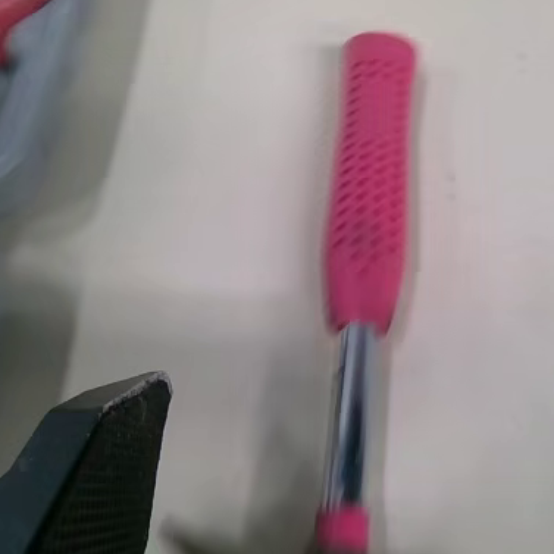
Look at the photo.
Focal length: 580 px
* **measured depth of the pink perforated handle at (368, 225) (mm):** 151
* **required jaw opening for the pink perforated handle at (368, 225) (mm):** 21
